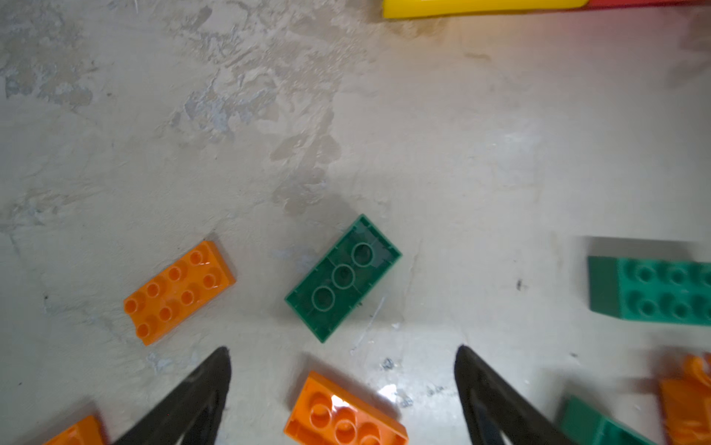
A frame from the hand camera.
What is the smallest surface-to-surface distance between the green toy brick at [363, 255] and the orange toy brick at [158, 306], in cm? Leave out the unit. 3.8
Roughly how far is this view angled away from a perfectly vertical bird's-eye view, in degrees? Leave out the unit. 5
